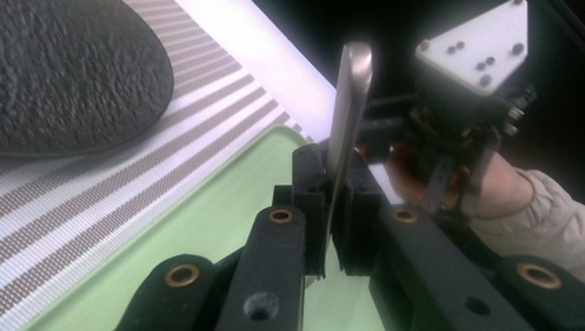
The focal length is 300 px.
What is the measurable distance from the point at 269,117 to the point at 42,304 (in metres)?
0.271

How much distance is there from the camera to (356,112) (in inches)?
2.72

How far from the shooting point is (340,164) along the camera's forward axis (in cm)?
7.9

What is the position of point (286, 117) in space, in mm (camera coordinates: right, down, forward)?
(-6, -62, 392)

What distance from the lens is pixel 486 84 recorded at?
170mm

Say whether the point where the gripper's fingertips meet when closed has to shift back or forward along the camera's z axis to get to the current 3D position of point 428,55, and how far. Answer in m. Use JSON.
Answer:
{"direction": "forward", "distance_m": 0.079}

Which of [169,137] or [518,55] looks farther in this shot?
[169,137]

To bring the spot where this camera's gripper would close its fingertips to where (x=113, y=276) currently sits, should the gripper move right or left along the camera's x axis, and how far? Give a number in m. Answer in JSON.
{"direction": "left", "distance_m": 0.121}

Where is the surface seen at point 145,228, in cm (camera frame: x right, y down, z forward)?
(-10.1, 4.4, 20.7)

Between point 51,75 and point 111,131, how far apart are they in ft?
0.216

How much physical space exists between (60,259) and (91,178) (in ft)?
0.190

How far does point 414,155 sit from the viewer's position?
9.10 inches

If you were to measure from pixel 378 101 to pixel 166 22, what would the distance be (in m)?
0.270

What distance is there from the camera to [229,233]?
24.9cm

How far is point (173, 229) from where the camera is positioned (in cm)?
22.2

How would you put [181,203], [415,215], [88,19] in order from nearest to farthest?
[415,215] < [181,203] < [88,19]

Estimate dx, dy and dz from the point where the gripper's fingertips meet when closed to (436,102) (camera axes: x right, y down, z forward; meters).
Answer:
(0.091, -0.050, 0.096)

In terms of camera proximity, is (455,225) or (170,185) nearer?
(455,225)

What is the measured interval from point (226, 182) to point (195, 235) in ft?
0.199

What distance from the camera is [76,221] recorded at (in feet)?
0.624

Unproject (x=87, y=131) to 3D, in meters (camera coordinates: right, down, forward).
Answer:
(-0.143, -0.023, 0.208)

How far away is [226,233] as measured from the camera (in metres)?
0.247

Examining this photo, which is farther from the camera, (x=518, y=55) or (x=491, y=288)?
(x=518, y=55)

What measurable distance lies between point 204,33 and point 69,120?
0.741ft

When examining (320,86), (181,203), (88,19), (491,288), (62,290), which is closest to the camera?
(491,288)

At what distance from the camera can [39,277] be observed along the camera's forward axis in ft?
0.545

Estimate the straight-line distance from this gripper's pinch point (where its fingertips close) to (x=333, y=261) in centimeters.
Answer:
21.5
